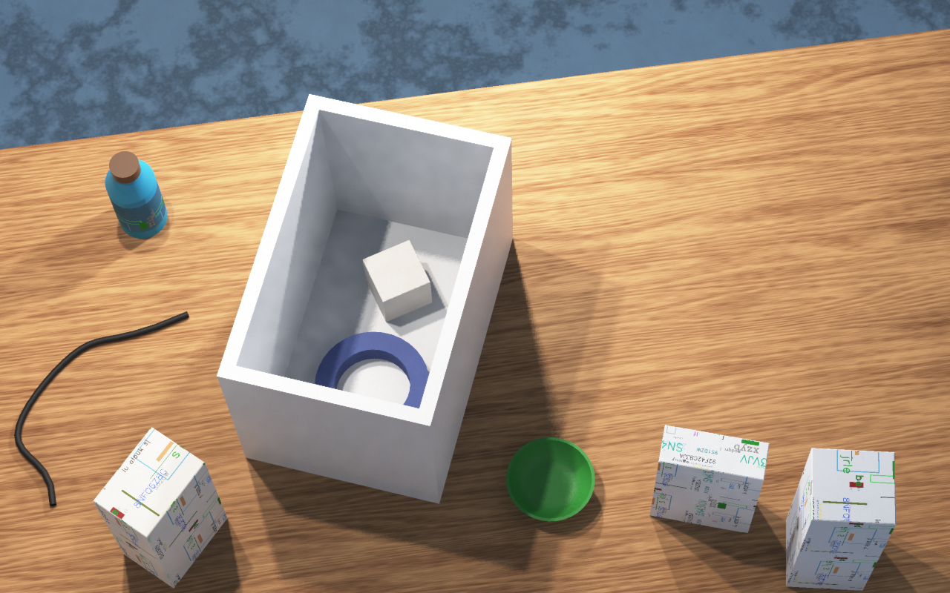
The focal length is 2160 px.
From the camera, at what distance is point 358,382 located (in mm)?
2186

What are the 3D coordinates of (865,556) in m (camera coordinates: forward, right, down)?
(1.989, 0.359, 0.239)

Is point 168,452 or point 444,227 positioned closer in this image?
point 168,452

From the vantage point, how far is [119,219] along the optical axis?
7.338 feet

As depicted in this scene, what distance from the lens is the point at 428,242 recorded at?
2248 mm

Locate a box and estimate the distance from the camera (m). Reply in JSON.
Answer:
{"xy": [840, 518], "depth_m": 1.902}

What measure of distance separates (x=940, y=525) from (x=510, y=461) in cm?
42.5

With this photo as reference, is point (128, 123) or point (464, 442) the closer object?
point (464, 442)

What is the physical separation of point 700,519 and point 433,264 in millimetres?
386

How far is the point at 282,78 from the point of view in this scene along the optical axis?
3231 mm

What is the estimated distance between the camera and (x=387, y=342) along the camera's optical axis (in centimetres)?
217.7

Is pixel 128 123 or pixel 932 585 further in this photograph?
pixel 128 123

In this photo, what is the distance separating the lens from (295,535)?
6.972 feet

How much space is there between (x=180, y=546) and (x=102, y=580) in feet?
0.358

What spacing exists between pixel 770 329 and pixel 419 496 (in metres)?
0.398

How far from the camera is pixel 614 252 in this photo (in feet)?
7.354

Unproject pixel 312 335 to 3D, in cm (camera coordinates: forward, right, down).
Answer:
(220.8, -16.6, 4.0)

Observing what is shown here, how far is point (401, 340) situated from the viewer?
85.72 inches
